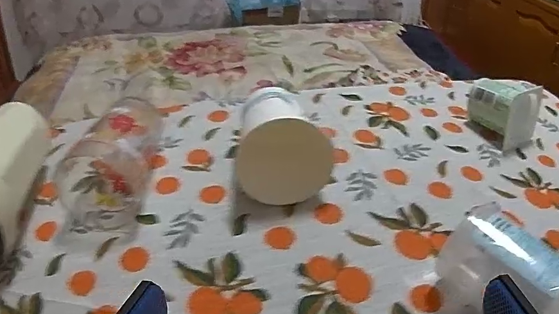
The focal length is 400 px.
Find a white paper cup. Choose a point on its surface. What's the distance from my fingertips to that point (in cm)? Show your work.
Where the fingertips would meet: at (326, 273), depth ≈ 13.1 cm
White paper cup: at (285, 158), depth ≈ 26.7 cm
Forward = object depth - fingertip depth = 26.7 - 13.1 = 13.6 cm
Right of the fingertips ≈ -2.7 cm
Down from the fingertips ≈ -4.3 cm
Distance = sqrt(forward^2 + right^2 + down^2) = sqrt(13.6^2 + (-2.7)^2 + (-4.3)^2) = 14.5 cm
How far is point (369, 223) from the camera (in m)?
0.280
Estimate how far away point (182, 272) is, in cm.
23.4
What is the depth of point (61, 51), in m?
1.092
